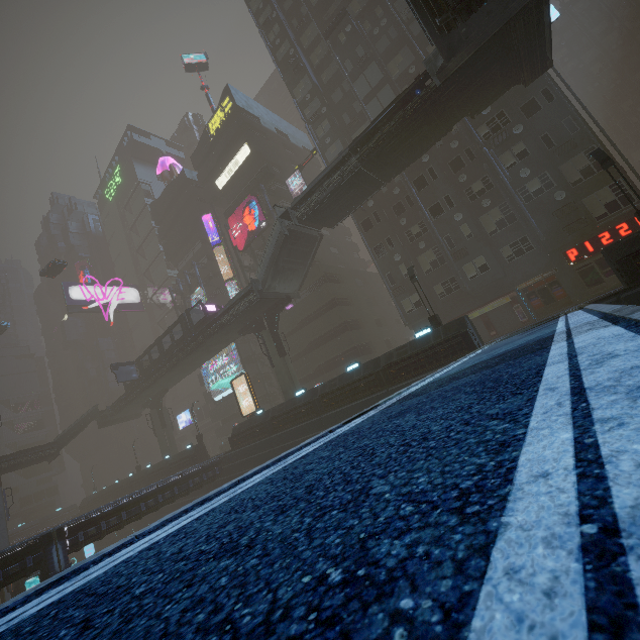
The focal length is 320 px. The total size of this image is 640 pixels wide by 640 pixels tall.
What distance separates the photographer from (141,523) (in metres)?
42.4

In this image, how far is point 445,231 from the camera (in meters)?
27.1

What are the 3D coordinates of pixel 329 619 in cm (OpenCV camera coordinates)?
(2, 71, 77)

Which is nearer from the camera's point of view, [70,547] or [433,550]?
[433,550]

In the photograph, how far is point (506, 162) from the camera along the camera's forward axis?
959 inches

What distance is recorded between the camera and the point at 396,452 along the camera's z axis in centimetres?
212

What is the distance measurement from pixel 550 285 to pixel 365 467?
28.3 m

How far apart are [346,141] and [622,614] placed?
3743 centimetres

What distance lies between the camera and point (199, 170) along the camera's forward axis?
50417 mm

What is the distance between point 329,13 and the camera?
114 feet

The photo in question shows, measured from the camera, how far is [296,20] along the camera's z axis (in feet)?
124

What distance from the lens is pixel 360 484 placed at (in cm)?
176

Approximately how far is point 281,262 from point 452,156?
17.5 meters

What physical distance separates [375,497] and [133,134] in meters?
91.2

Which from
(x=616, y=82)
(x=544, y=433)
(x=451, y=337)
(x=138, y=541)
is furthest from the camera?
(x=616, y=82)

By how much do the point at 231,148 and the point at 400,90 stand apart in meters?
25.9

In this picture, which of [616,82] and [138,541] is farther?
[616,82]

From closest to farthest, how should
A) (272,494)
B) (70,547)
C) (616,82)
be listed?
(272,494), (70,547), (616,82)

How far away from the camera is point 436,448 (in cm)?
181

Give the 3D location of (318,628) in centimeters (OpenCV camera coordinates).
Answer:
(0, 72, 75)

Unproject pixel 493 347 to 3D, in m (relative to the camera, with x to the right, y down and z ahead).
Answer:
(6.08, 0.98, 11.32)

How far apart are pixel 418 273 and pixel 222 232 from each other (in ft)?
100

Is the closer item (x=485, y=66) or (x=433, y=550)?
(x=433, y=550)
